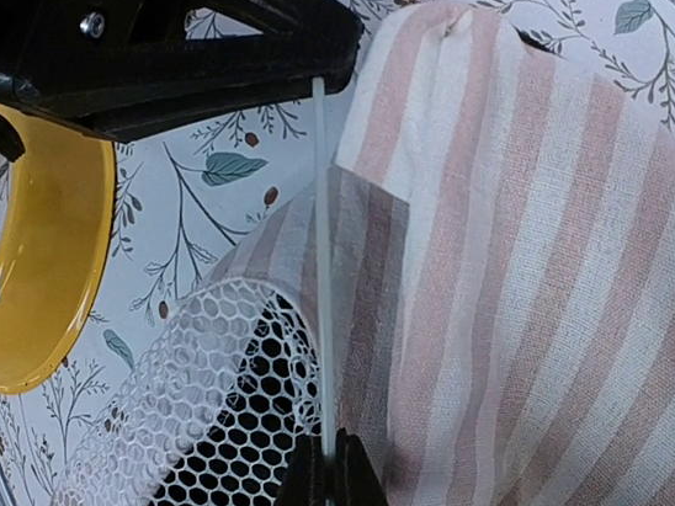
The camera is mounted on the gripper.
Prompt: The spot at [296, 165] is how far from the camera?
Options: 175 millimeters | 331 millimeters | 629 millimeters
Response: 175 millimeters

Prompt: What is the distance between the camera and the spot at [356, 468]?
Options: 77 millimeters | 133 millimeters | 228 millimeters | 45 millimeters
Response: 77 millimeters

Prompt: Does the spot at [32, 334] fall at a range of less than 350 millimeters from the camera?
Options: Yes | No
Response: Yes

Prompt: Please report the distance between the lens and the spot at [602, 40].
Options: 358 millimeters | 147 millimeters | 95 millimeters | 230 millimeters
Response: 147 millimeters

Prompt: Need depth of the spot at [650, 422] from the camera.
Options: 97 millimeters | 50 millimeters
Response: 97 millimeters

